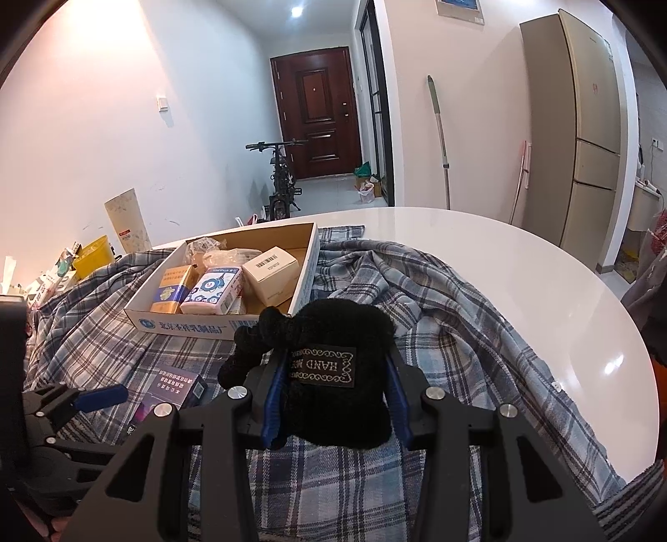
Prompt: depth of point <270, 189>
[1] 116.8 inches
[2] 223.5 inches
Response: [1] 116.8 inches

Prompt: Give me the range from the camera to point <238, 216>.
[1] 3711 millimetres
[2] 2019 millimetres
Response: [2] 2019 millimetres

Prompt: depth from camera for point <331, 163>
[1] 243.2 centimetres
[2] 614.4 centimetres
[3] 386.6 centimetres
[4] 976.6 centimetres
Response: [3] 386.6 centimetres

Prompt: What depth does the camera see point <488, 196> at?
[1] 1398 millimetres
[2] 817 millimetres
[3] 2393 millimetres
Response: [1] 1398 millimetres

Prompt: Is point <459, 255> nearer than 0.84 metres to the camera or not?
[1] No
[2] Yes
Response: [2] Yes

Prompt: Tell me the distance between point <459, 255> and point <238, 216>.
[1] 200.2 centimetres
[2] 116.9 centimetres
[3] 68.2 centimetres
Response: [1] 200.2 centimetres

